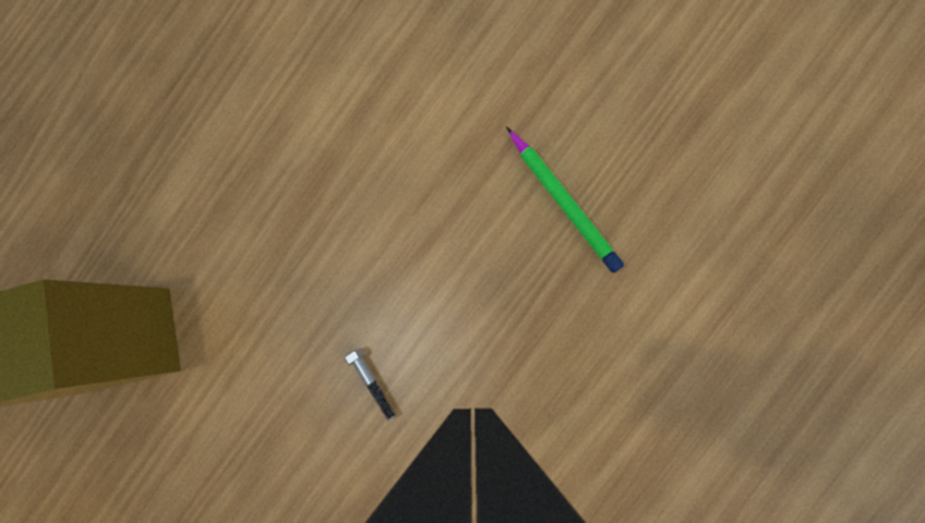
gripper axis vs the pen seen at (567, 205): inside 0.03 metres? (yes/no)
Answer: No.
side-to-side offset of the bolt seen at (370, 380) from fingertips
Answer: 0.048 metres to the left.
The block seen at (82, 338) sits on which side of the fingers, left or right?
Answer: Left.
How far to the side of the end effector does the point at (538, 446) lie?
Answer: 0.031 metres to the right.
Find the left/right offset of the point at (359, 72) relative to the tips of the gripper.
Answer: 0.059 metres to the left.
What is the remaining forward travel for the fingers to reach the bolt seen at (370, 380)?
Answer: 0.127 metres.
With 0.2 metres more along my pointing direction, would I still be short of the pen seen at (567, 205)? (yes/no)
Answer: No.
